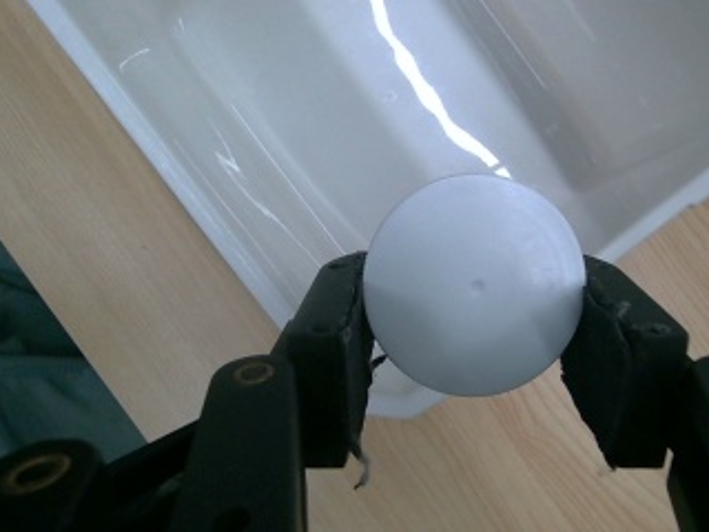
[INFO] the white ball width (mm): 41
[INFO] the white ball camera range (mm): 88
